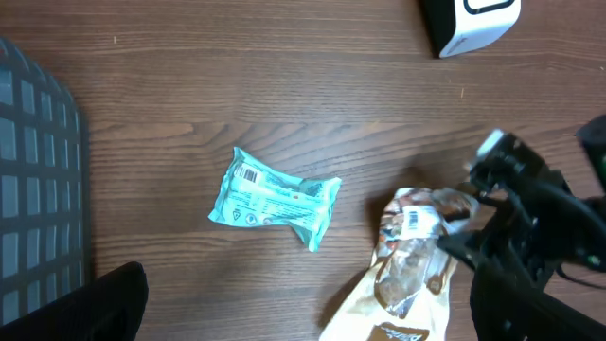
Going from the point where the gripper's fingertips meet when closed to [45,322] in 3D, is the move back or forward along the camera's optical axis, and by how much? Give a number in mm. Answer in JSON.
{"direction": "back", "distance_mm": 35}

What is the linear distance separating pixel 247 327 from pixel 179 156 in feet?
0.679

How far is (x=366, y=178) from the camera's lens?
0.379 meters

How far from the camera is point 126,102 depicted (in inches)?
13.46

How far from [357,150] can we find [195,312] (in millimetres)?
263

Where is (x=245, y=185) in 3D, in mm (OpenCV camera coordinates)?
(-63, 15, 327)

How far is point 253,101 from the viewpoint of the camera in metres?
0.364

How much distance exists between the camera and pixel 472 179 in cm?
27.3

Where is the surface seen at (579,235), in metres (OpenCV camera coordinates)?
(0.213, 0.050, 0.236)

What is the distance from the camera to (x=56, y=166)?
263mm

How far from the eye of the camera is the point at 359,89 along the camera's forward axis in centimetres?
38.6

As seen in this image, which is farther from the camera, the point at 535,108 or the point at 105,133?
the point at 535,108

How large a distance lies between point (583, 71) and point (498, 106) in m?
0.155

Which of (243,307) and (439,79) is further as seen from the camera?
(439,79)

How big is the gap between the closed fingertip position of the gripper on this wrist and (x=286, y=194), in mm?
234

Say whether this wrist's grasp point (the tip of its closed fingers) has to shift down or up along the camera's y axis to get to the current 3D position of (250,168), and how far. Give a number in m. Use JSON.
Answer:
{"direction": "up", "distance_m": 0.037}

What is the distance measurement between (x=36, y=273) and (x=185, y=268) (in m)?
0.134

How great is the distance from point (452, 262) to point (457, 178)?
0.384 ft

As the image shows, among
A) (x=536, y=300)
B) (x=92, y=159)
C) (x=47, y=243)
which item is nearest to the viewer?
(x=536, y=300)

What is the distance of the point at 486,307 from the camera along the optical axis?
0.080m

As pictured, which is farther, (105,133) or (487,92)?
(487,92)

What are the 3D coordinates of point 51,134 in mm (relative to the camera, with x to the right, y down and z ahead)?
(-214, -32, 257)

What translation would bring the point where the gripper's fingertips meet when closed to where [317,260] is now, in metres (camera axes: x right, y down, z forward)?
(0.016, 0.072, 0.267)

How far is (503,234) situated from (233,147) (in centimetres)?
28.4

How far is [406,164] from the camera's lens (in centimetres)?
38.9

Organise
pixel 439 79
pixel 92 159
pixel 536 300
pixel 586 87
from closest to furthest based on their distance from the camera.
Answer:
pixel 536 300 → pixel 92 159 → pixel 439 79 → pixel 586 87

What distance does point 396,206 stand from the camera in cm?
34.1
